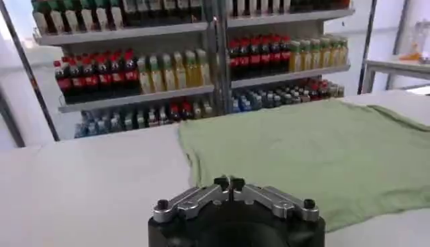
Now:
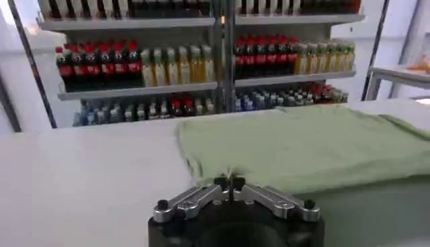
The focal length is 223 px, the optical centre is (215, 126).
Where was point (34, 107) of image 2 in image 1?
[36, 120]
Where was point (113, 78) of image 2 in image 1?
[112, 88]
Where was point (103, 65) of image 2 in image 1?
[100, 75]
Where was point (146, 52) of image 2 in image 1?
[142, 60]
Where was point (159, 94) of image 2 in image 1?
[157, 101]
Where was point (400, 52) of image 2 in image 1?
[394, 42]
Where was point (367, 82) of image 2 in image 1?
[362, 75]
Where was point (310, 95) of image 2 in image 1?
[306, 91]
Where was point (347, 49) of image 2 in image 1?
[339, 44]
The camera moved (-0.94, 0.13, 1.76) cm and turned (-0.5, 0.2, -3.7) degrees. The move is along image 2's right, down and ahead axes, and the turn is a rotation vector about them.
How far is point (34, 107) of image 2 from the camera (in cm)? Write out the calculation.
In image 1: (36, 120)
Lens distortion: small
With the camera's turn undone = (36, 120) rotated by (0.5, -0.2, 3.7) degrees = (35, 106)
Disparity in x = 35 - 34 = 1 px, too small to triangulate
Estimated depth ~ 179.2 cm
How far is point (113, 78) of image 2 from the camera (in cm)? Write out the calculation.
In image 1: (112, 88)
Lens distortion: small
With the camera's turn undone = (112, 88) rotated by (0.5, -0.2, 3.7) degrees = (114, 79)
Disparity in x = 114 - 113 = 1 px, too small to triangulate
Estimated depth ~ 126.4 cm
